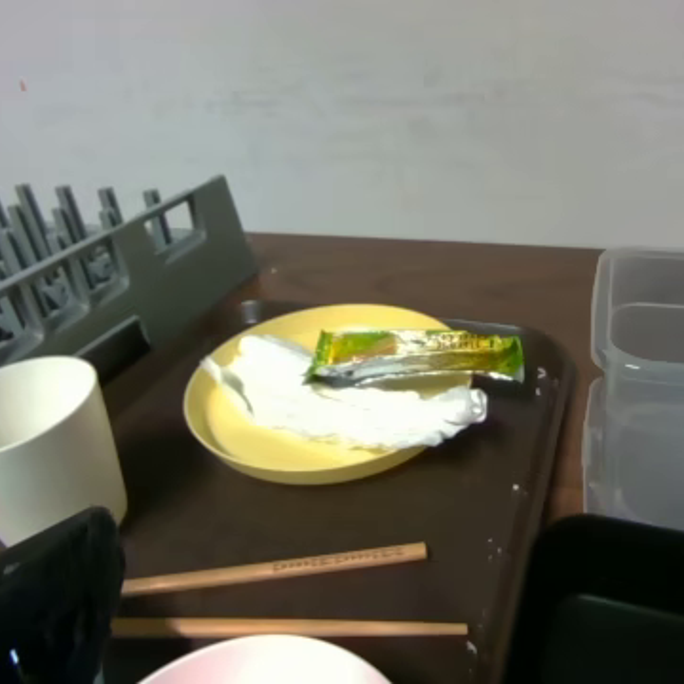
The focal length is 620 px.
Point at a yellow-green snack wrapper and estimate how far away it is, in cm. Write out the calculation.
Pixel: (361, 354)
Opposite edges: (314, 358), (523, 358)
Size in pixels = 523 - 314 = 209 px
True size ≈ 13.1 cm
Distance from the camera = focal length · true size / size in pixels = 620 · 13.1 / 209 = 38.9 cm
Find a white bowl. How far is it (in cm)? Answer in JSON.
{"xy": [268, 654], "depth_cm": 22.9}
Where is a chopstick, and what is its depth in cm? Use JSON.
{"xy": [409, 551], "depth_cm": 29.6}
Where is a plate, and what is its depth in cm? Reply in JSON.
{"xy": [268, 455], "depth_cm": 36.3}
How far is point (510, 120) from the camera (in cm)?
56.1
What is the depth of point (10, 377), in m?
0.312
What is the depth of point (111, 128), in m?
0.684
